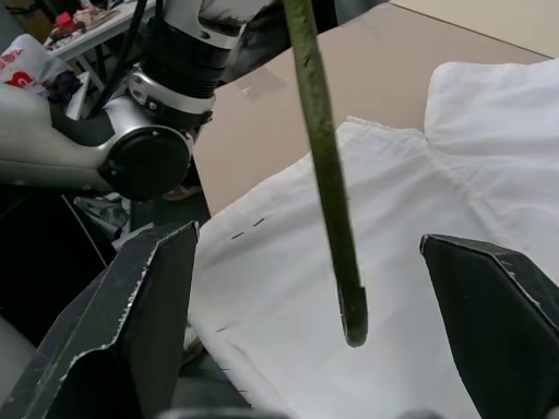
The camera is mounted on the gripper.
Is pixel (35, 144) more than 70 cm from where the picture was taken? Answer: no
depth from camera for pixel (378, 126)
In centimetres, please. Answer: It's 46.7 cm away.
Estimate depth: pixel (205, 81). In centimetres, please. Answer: It's 31.3 cm away.
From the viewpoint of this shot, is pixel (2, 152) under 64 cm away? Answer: yes
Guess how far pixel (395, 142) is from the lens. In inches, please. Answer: 17.3 in or so.
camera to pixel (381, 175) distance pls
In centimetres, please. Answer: 41.3 cm or so.
